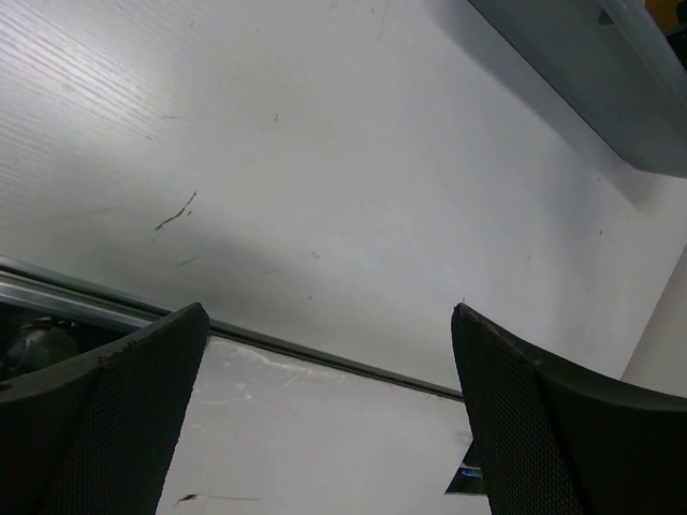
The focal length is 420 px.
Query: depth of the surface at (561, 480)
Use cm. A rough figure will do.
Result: 7 cm or so.
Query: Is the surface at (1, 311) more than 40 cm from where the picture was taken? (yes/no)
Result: No.
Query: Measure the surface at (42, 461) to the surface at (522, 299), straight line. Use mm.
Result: Straight line: 566 mm.
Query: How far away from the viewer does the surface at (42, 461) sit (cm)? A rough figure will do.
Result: Depth: 7 cm.
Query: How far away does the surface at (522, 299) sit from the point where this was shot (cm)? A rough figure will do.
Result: I'd say 56 cm.
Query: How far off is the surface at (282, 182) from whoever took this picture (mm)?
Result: Approximately 347 mm.
